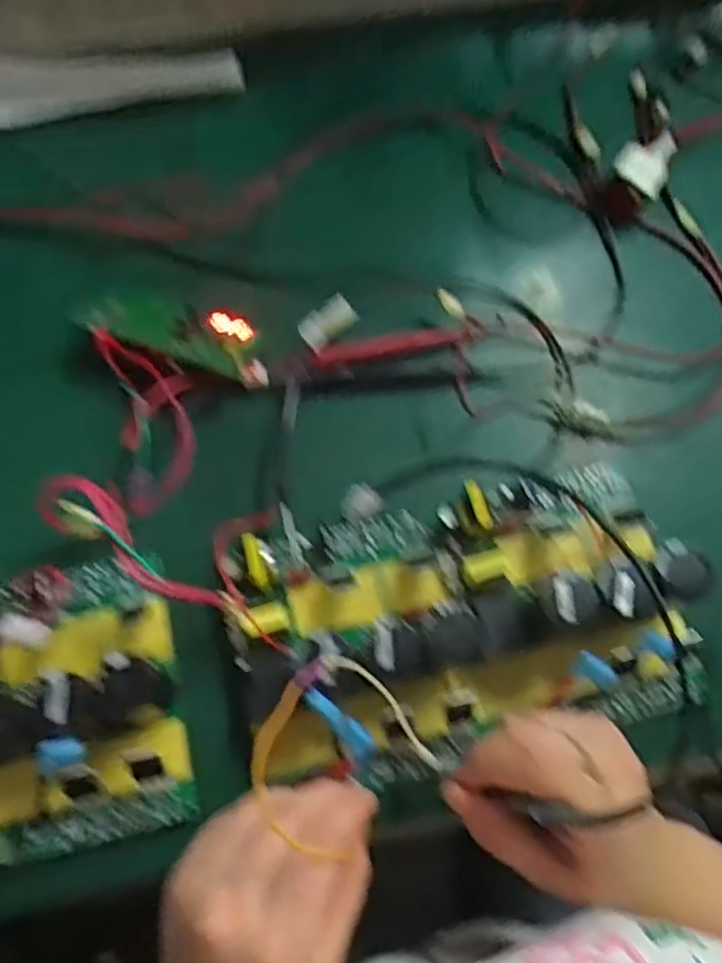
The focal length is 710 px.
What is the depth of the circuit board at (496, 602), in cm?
37.0
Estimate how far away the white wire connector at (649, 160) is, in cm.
50.2
